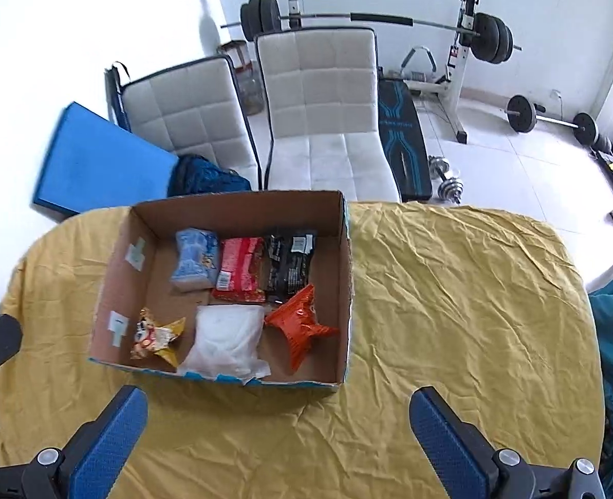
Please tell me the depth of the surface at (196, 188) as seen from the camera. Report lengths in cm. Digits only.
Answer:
90.7
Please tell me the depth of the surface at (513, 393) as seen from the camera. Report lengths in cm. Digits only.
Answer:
35.3
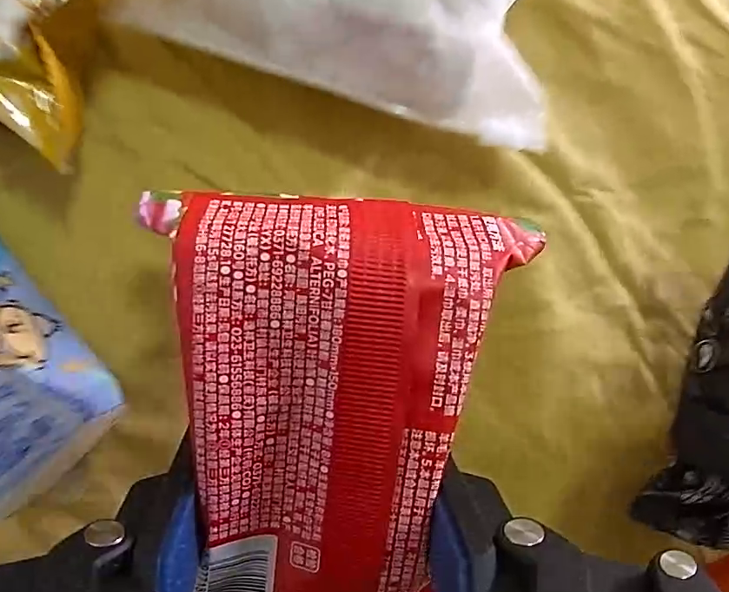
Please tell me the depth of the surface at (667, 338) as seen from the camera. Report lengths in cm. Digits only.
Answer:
19.4
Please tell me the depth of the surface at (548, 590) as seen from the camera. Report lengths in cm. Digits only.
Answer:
6.4
